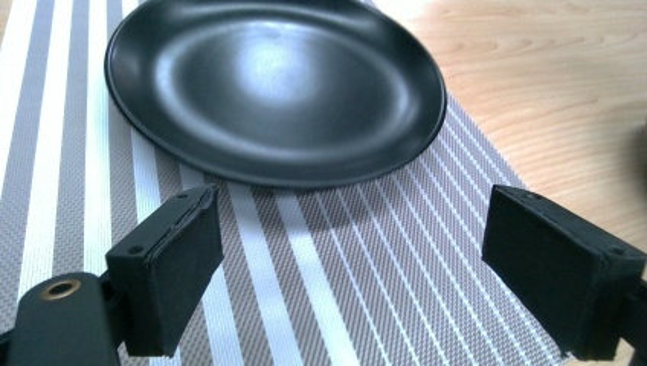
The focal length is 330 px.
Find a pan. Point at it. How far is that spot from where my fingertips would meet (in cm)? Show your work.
Where the fingertips would meet: at (351, 205), depth: about 11.4 cm
Pan: at (284, 90), depth: about 23.2 cm
Ahead = object depth - fingertip depth = 23.2 - 11.4 = 11.8 cm
Right of the fingertips: about -3.7 cm
Down from the fingertips: about -7.2 cm
Total distance = sqrt(ahead^2 + right^2 + down^2) = sqrt(11.8^2 + (-3.7)^2 + (-7.2)^2) = 14.3 cm
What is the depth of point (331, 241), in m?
0.172
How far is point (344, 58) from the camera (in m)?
0.259
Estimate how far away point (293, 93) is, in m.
0.232
